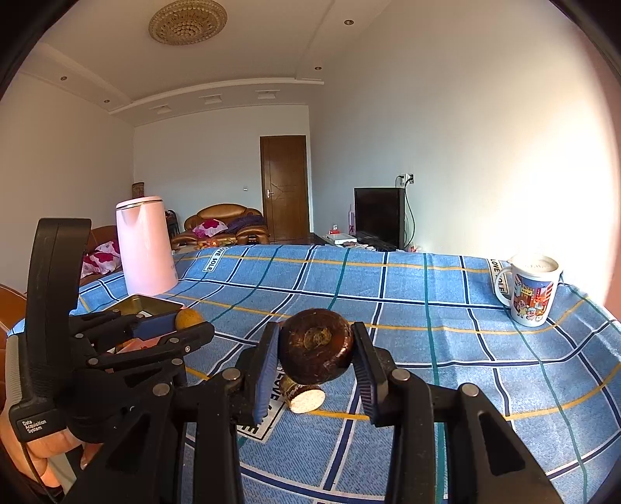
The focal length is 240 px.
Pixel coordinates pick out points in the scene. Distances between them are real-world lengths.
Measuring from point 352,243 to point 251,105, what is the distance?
3.572m

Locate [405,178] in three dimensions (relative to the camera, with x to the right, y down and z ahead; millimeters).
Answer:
(700, -671, 1635)

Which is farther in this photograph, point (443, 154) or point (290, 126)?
point (290, 126)

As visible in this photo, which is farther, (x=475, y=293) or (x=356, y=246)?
(x=356, y=246)

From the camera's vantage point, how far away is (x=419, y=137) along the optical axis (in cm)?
138.2

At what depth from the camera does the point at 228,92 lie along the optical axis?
2.986 m

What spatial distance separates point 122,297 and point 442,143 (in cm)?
169.6

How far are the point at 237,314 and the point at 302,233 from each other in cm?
439.9

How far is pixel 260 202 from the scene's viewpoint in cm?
427.3

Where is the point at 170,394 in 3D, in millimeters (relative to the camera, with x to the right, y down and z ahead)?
(-48, 43, 61)

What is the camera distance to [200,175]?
3791 mm

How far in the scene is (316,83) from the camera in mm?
2969

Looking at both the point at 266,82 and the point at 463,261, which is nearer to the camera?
the point at 463,261

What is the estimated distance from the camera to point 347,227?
2.975 meters

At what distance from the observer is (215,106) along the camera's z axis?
11.135ft

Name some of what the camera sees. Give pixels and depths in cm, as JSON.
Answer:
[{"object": "dark brown round fruit", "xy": [315, 351], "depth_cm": 10.1}]

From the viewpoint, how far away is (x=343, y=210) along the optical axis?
9.928ft

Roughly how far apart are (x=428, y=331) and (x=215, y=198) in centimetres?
439.2
